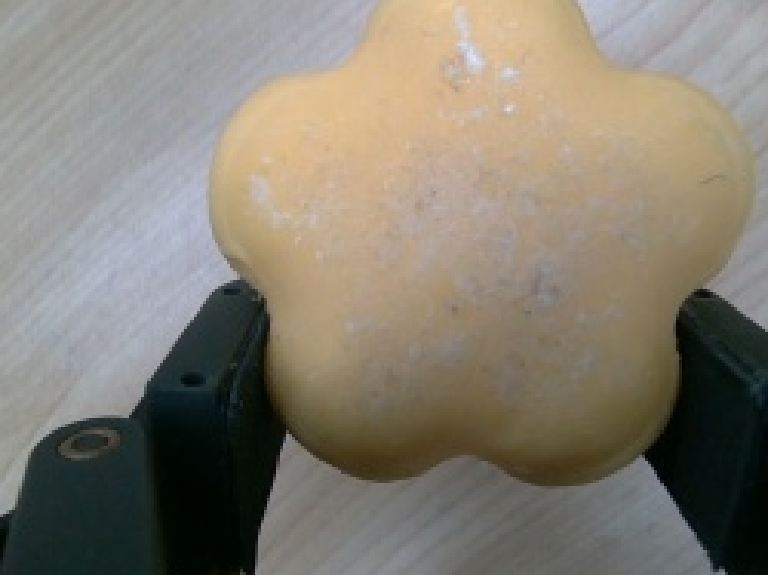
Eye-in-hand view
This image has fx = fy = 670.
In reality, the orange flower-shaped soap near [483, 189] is 63 millimetres wide.
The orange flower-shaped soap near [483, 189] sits 75 millimetres from the camera.
